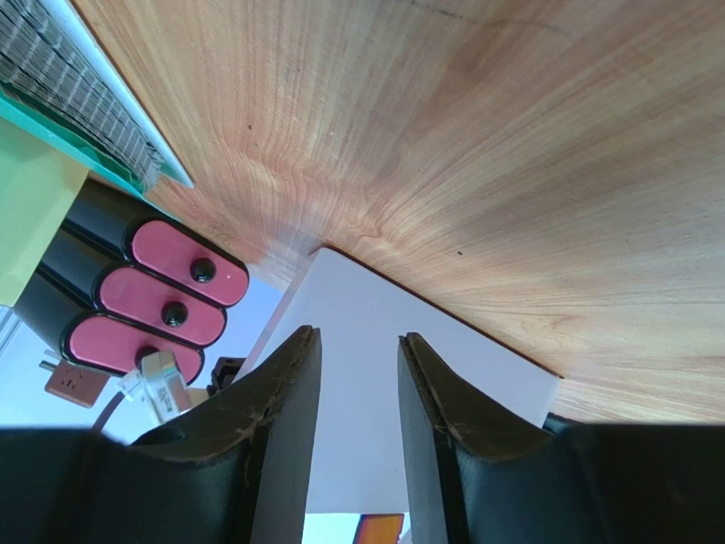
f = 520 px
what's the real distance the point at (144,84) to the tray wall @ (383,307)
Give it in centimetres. About 14.1 centimetres.
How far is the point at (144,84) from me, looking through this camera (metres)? About 0.151 metres.
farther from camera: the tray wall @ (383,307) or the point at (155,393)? The point at (155,393).
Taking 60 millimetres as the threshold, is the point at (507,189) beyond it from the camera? Yes.
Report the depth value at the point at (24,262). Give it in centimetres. About 30.5 centimetres.
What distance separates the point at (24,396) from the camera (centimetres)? About 90.6 centimetres.
